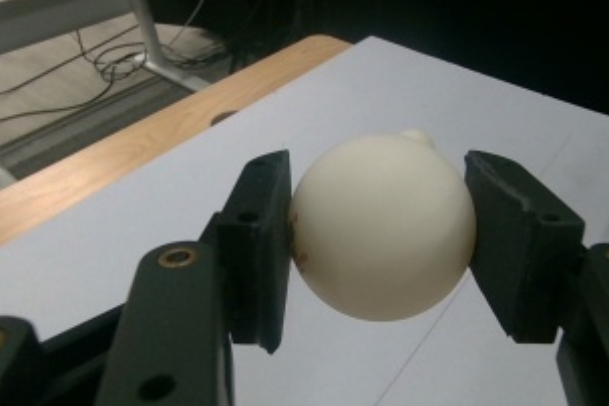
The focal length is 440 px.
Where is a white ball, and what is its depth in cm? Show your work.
Position in the image: (382, 222)
Opposite edges: (293, 239), (473, 216)
Span in pixels = sqrt((473 - 293)^2 + (239 - 216)^2) = 181 px
Real span ≈ 4.3 cm
Distance from the camera = focal length * real span / span in pixels = 440 * 4.3 / 181 = 10.5 cm
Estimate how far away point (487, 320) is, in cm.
29.8
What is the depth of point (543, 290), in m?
0.085
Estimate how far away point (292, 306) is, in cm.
29.9
